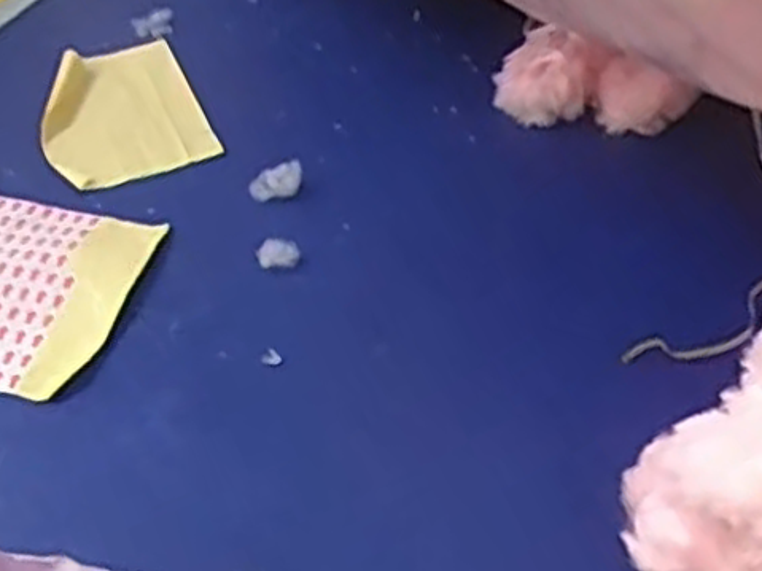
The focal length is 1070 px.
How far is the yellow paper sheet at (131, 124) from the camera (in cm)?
61.5
